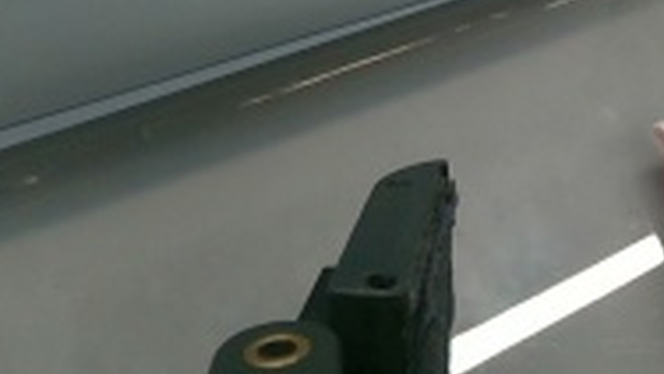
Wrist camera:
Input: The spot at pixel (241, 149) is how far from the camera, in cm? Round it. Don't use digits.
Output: seventeen centimetres
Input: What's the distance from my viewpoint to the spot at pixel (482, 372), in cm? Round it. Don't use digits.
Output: fourteen centimetres
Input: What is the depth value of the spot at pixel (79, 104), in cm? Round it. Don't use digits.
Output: seventeen centimetres
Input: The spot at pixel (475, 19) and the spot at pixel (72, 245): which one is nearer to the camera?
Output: the spot at pixel (72, 245)
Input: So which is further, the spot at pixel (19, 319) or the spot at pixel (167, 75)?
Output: the spot at pixel (167, 75)
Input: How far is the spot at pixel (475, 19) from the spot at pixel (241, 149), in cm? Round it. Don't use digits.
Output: seven centimetres
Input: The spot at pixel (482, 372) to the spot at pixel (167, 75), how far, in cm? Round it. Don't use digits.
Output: nine centimetres
